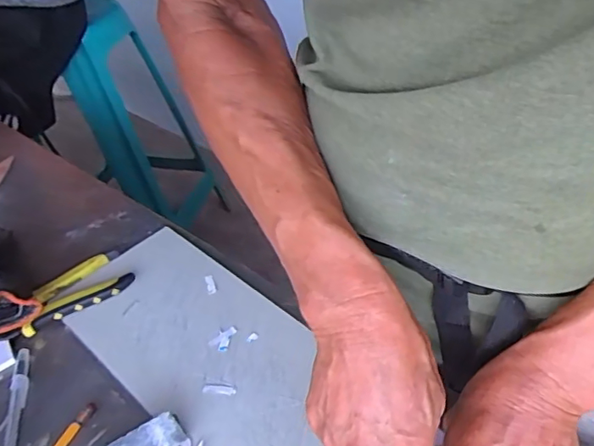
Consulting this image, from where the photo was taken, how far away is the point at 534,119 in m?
0.21

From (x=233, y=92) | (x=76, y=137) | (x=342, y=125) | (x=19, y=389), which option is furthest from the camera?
(x=76, y=137)

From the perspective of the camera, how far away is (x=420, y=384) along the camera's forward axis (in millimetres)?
290

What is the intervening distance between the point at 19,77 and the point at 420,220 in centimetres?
107.0

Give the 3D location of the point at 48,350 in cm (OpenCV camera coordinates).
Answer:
(-22.0, 11.8, 51.6)

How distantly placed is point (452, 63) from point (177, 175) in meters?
1.43

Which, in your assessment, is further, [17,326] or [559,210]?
[17,326]

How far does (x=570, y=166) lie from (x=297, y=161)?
156 mm

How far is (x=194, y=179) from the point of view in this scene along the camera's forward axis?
1700 millimetres

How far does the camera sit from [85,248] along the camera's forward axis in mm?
607

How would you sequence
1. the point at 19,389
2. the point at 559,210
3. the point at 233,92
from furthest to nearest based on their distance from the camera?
1. the point at 19,389
2. the point at 233,92
3. the point at 559,210

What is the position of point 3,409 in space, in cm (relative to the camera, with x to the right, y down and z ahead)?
(-23.5, 15.4, 46.7)

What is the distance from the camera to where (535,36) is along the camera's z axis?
8.12 inches

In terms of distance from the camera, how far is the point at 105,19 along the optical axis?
1.35 m

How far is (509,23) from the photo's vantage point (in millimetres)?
211

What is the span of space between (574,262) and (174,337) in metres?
0.35

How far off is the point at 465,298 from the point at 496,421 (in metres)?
0.08

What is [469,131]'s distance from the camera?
22.5cm

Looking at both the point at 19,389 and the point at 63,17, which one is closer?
the point at 19,389

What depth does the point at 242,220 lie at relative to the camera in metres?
1.80

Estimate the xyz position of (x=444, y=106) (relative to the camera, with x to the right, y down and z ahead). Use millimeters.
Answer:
(65, -50, 226)

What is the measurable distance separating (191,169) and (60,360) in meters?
1.22

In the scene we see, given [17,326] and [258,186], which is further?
[17,326]
